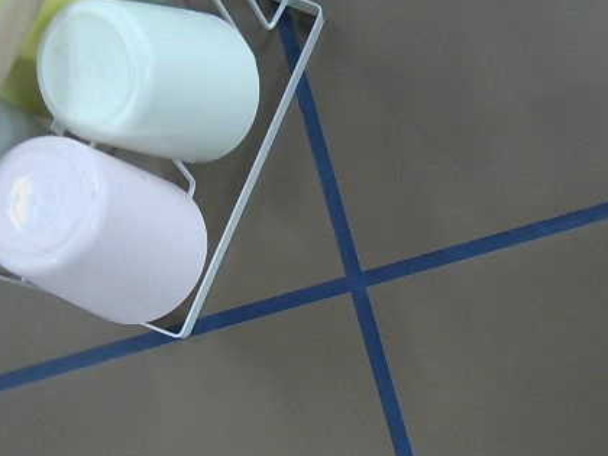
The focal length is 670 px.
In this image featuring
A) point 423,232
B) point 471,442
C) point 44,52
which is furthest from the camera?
point 423,232

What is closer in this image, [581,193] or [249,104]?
[249,104]

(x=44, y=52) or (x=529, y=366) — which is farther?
(x=529, y=366)

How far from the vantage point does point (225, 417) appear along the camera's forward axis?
413 mm

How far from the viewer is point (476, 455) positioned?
38.8 centimetres

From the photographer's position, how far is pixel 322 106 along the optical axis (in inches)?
17.58

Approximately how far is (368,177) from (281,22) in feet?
0.395

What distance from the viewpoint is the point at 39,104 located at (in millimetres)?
344

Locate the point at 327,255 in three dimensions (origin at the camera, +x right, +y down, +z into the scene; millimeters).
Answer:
(15, 17, 426)

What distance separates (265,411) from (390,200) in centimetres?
15.3

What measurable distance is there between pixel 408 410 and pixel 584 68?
0.802 feet

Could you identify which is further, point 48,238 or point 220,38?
point 220,38

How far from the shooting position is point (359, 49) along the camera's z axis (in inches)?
17.74

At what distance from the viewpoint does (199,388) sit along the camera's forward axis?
41.9cm

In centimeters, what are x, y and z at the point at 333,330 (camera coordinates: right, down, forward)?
(1.8, 6.4, 41.6)

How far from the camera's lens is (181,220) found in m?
0.328

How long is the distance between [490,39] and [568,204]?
12.0 centimetres

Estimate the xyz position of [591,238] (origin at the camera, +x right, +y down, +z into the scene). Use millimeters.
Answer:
(178, 6, 406)

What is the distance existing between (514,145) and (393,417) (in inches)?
7.38

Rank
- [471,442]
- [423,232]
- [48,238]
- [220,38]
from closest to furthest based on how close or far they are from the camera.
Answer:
[48,238]
[220,38]
[471,442]
[423,232]

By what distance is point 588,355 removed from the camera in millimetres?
392

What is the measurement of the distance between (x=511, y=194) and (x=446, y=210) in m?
0.042

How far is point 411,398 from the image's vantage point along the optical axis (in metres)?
0.401
